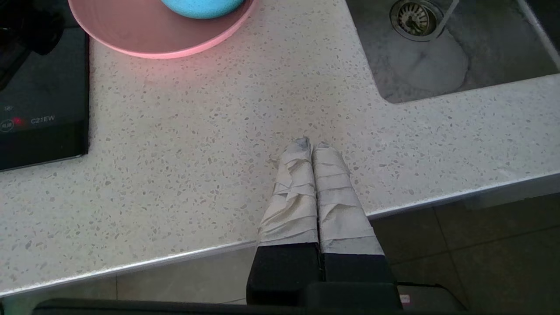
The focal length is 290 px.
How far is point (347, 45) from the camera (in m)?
0.308
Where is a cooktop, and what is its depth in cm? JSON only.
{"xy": [43, 38], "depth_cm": 30.4}
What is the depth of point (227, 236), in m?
0.251
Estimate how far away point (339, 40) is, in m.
0.310
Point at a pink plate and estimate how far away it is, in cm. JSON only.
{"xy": [134, 25], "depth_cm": 30.5}
